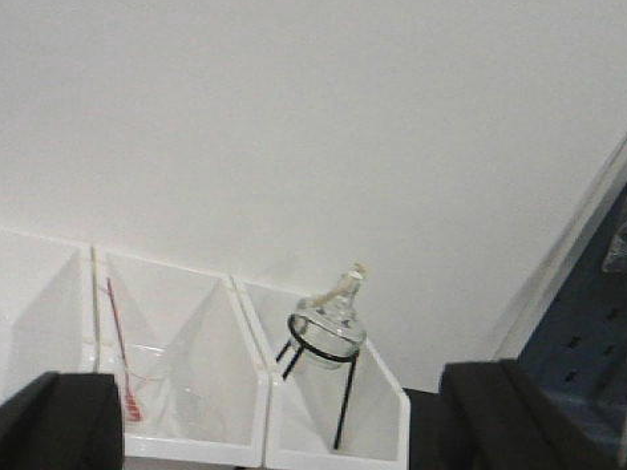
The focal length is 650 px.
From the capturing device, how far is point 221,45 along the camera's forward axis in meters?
0.63

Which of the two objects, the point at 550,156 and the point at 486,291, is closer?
the point at 550,156

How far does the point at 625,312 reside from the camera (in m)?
0.96

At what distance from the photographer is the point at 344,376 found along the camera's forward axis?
2.342 feet

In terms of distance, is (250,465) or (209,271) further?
(209,271)

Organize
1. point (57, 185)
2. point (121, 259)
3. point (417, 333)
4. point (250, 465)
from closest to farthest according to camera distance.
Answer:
point (250, 465) → point (57, 185) → point (121, 259) → point (417, 333)

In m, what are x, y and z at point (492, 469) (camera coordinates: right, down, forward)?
(0.023, 0.031, 0.088)

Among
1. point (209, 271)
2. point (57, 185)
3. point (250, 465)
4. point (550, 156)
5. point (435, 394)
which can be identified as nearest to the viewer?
point (250, 465)

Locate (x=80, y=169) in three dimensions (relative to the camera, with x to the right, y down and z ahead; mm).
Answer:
(-232, -65, 643)

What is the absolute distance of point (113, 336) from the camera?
56.6 cm

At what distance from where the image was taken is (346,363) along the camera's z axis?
2.334 ft

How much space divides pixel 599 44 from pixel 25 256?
668mm

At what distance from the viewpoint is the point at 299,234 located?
76.1 cm

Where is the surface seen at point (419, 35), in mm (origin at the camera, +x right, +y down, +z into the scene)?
(109, -207, 691)

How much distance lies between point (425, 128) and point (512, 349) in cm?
38.7

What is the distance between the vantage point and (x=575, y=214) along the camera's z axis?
2.884ft

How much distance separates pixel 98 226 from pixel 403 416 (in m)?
0.37

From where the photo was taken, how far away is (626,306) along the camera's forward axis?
94.9 centimetres

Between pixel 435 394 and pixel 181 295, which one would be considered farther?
pixel 435 394

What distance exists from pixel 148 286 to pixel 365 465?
0.30 meters

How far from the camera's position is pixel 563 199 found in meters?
0.86

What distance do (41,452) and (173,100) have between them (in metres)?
0.58

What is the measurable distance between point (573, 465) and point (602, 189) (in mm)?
846
